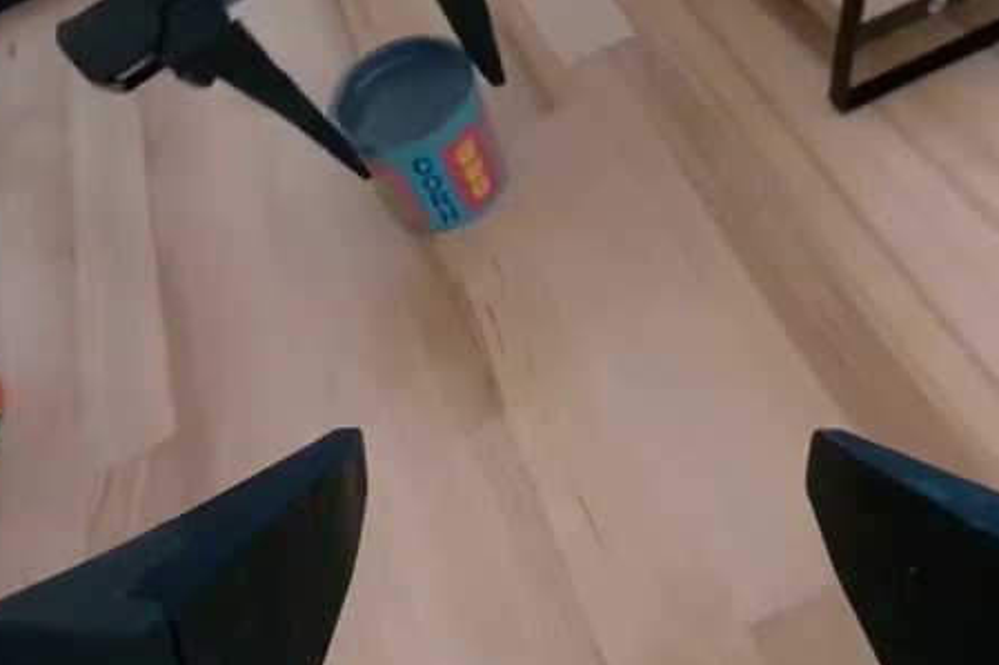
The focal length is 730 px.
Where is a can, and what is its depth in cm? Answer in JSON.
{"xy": [410, 114], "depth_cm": 29.7}
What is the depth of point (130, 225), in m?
0.389
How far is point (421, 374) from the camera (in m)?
0.303
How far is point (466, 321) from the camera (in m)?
0.311
